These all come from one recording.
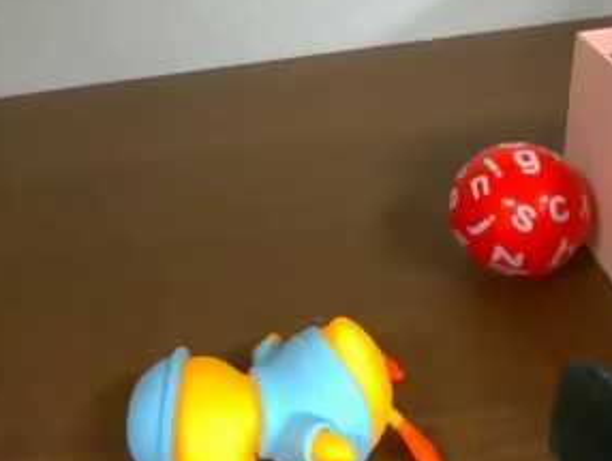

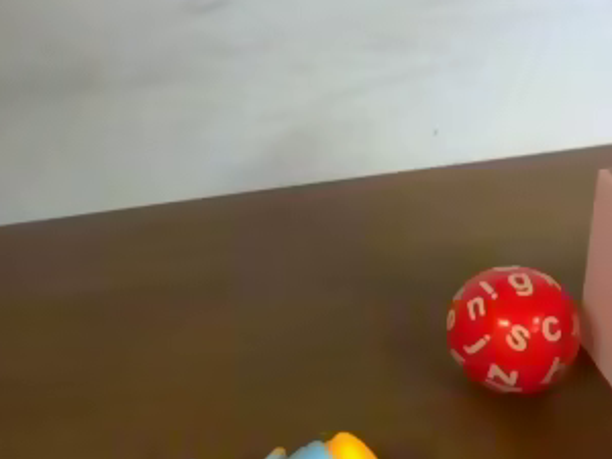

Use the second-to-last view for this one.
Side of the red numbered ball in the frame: right.
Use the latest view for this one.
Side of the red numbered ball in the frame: right.
